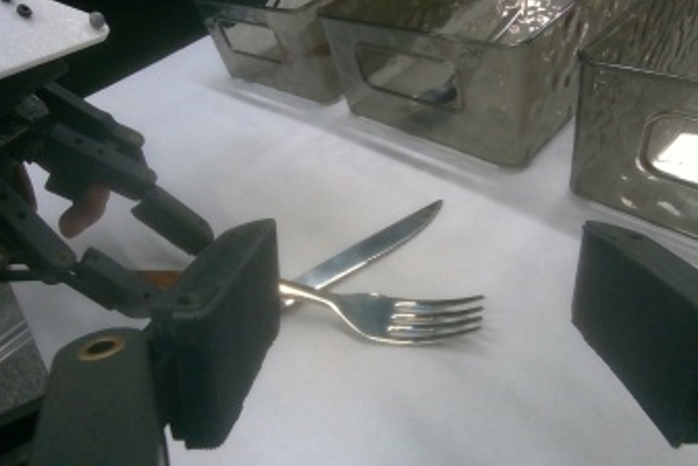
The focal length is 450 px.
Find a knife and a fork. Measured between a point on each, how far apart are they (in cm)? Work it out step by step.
Knife: pixel (381, 242), depth ≈ 24.1 cm
Fork: pixel (397, 321), depth ≈ 20.6 cm
Difference across the image ≈ 3.5 cm
Depth difference = 24.1 - 20.6 = 3.5 cm
Total distance = √(difference across the image² + depth difference²) = √(3.5² + 3.5²) = 4.9 cm
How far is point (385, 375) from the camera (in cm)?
19.0
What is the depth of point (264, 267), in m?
0.089
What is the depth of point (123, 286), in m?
0.197
